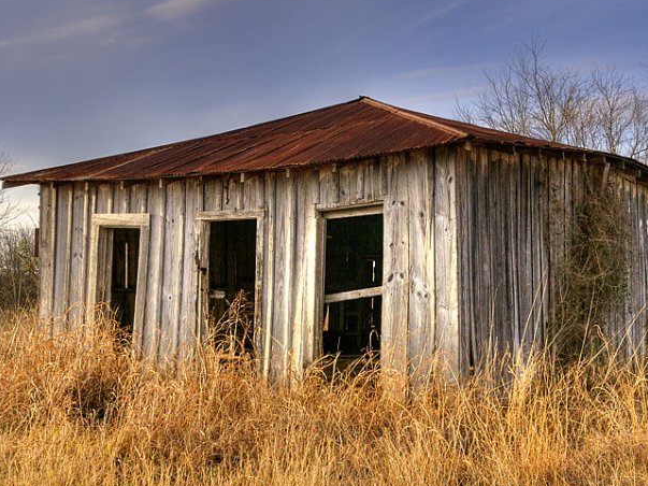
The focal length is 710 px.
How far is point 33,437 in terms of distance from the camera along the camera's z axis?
569 centimetres

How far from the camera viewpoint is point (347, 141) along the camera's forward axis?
787 cm

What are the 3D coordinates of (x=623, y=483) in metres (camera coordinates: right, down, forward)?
(2.06, 1.65, 4.83)

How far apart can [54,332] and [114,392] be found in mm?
3562

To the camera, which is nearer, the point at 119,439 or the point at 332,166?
the point at 119,439

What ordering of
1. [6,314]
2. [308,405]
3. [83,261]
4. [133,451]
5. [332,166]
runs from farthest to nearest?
[6,314] → [83,261] → [332,166] → [308,405] → [133,451]

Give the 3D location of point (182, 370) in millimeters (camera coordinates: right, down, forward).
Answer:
(-1321, 1187, 6726)

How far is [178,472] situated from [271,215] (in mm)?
3792

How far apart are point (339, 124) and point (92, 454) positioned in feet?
18.3

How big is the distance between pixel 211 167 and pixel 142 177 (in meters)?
1.05

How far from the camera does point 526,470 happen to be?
488cm

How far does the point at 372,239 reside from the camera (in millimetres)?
12468

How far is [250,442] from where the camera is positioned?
5.64 metres

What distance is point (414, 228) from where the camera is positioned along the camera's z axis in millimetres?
6898

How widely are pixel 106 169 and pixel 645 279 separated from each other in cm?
753

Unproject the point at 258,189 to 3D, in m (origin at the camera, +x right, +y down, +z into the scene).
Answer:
(-0.76, -0.62, 8.33)

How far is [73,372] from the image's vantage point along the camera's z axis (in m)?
6.80

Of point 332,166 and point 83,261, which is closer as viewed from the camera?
point 332,166

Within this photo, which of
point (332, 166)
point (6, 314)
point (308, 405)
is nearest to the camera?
point (308, 405)

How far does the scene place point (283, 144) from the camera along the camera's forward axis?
906cm

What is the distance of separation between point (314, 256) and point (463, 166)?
1.98 metres

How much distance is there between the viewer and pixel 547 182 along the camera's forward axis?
7528 millimetres

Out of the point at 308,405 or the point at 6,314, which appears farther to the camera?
the point at 6,314
